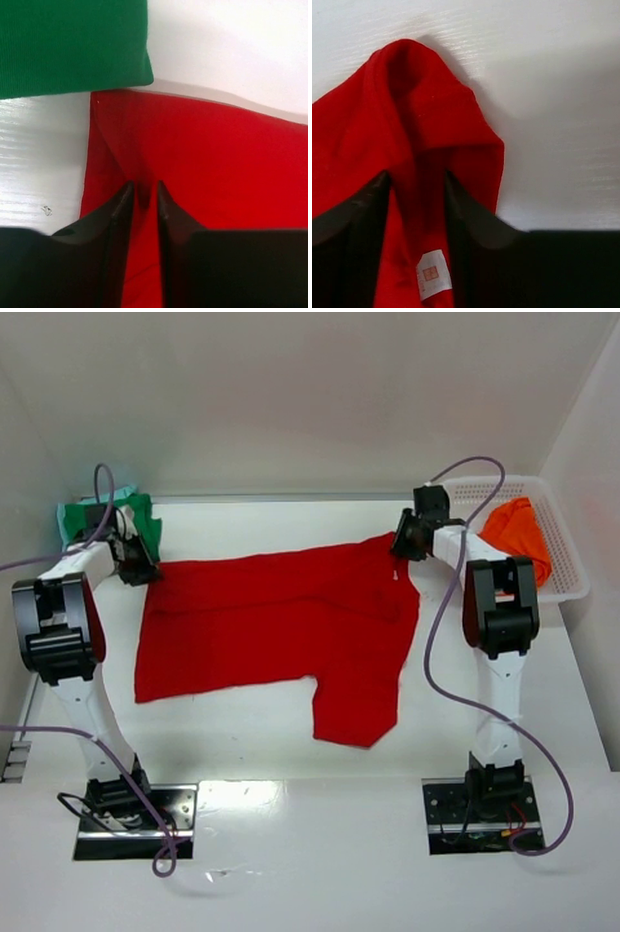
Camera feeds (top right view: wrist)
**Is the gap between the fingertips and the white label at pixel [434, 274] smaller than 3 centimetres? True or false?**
False

